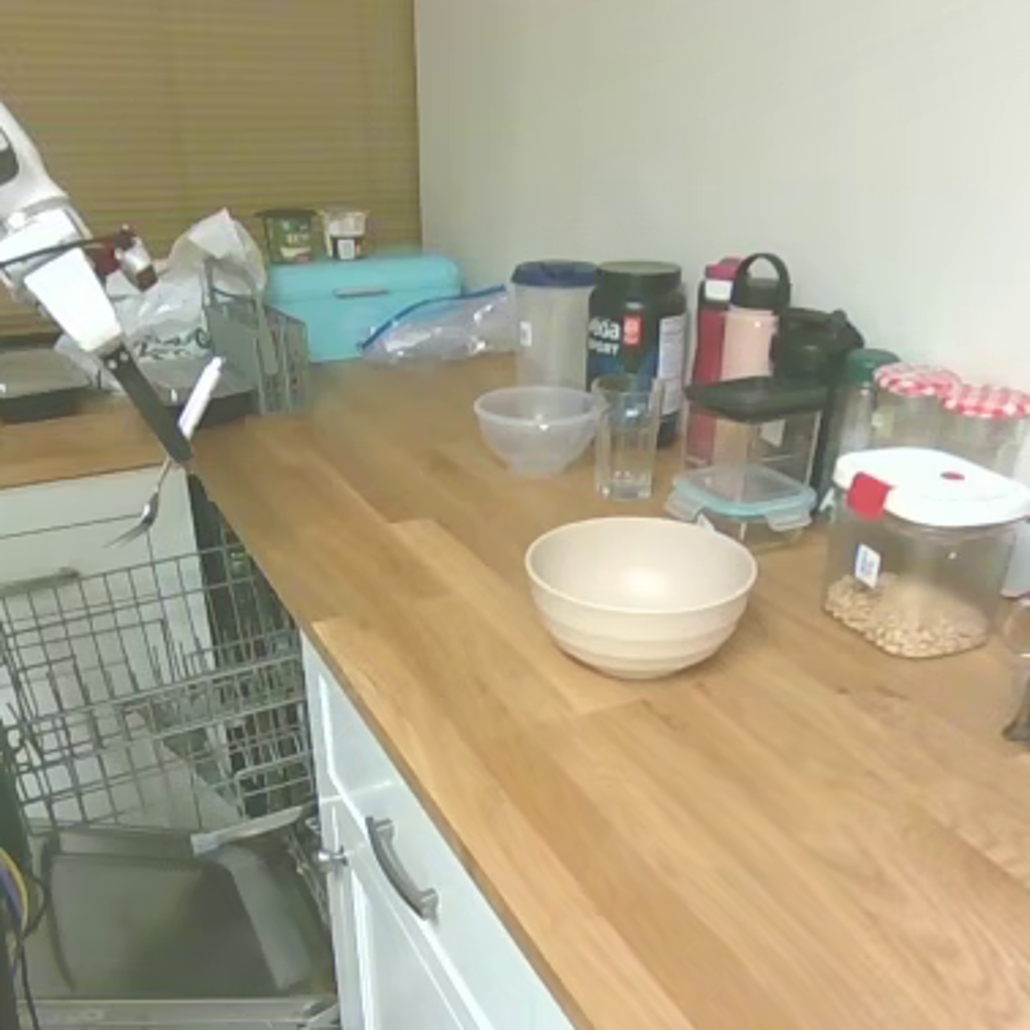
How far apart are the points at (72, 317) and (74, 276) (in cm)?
3.1
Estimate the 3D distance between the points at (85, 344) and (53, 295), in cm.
4.1
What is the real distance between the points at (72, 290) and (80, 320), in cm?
2.3
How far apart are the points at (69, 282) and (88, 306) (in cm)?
2.2
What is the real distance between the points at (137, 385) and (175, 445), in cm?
5.8
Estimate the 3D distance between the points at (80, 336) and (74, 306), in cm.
2.2
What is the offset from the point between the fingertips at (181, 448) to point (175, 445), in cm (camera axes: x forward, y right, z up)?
-1.0, -0.2, 0.0
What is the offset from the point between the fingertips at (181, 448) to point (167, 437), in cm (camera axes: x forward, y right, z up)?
-1.4, -0.8, 0.7
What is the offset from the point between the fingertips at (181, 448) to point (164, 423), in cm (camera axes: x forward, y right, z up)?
-1.8, -0.9, 1.8
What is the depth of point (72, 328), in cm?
80.6
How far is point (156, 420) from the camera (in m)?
0.912
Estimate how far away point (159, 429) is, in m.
0.914
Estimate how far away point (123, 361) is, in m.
0.886
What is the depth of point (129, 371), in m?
0.893
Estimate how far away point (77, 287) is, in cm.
80.4
